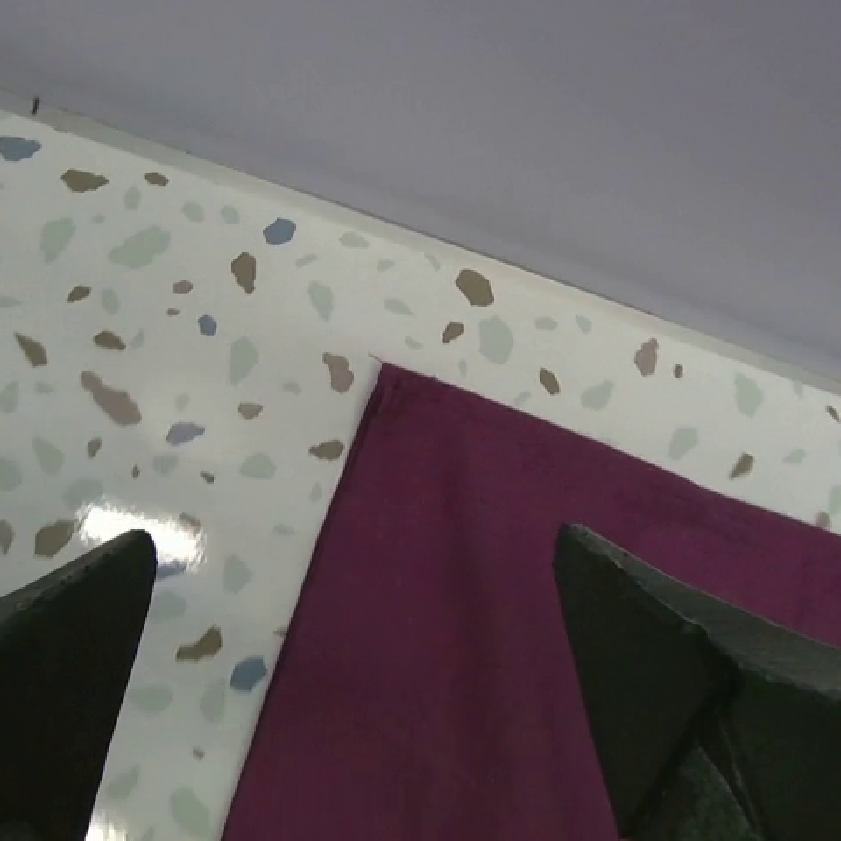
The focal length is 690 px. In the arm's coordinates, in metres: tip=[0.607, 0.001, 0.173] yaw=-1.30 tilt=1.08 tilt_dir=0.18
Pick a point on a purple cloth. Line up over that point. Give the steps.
Purple cloth: at (423, 717)
Where the gripper would land: (305, 562)
Offset right in the image: about 0.052 m
Offset up in the image: about -0.064 m
Image right, in the arm's axes = (cos(yaw), sin(yaw)) = (cos(-1.30), sin(-1.30)) = (0.267, -0.964)
Image up, in the arm's axes = (-sin(yaw), cos(yaw)) = (0.964, 0.267)
Move = offset right * image right + offset up * image up = 0.052 * (0.267, -0.964) + (-0.064) * (0.964, 0.267) = (-0.048, -0.067) m
New position = tip + move = (0.607, 0.001) + (-0.048, -0.067) = (0.559, -0.066) m
Distance to move = sqrt((-0.048)^2 + (-0.067)^2) = 0.082 m
Lined up already (within 0.02 m)? 0.082 >= 0.02, so no
